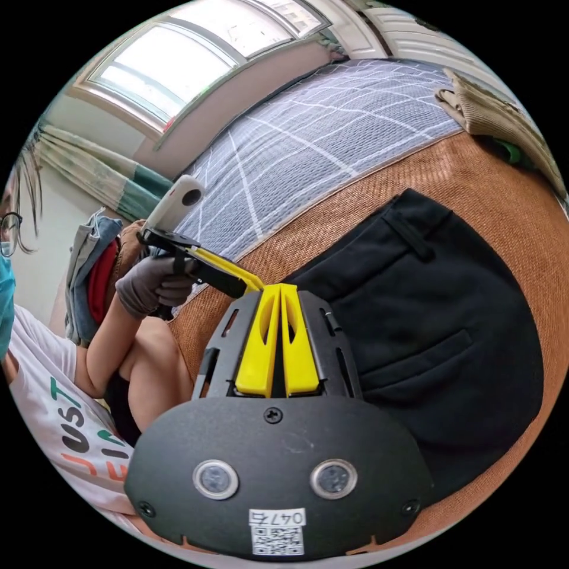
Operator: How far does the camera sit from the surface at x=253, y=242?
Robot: It's about 27.7 centimetres away.
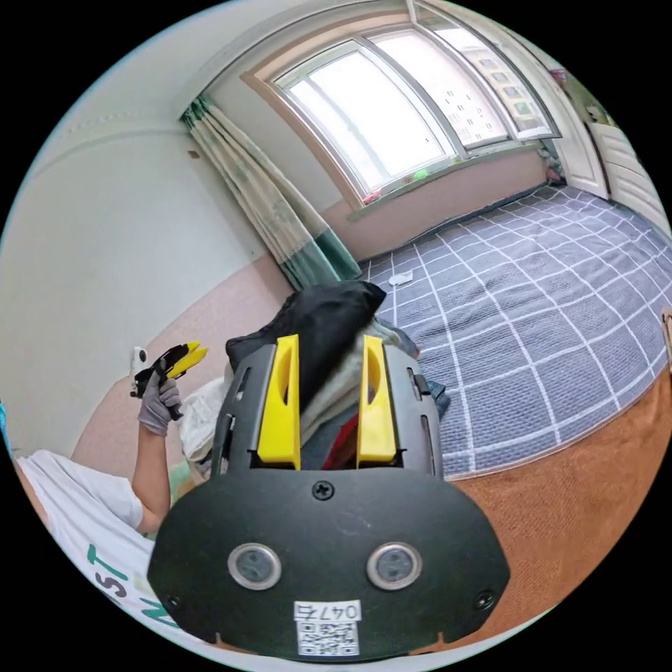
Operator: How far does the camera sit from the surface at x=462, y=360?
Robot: It's about 47.3 centimetres away.
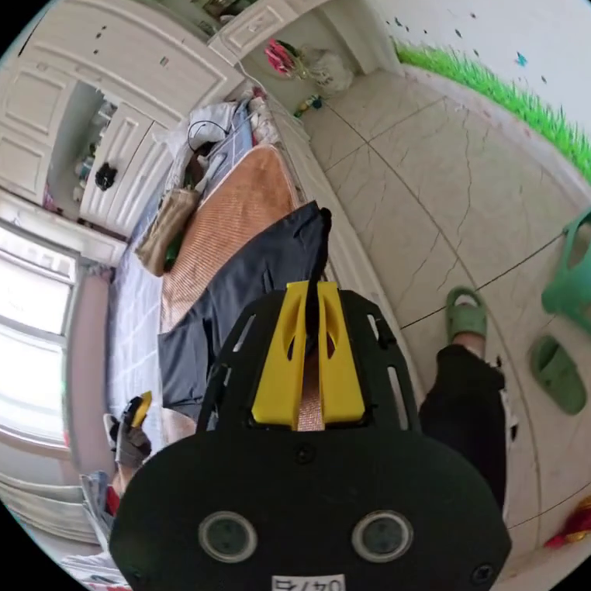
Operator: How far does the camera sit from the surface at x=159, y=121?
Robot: It's about 81.7 centimetres away.
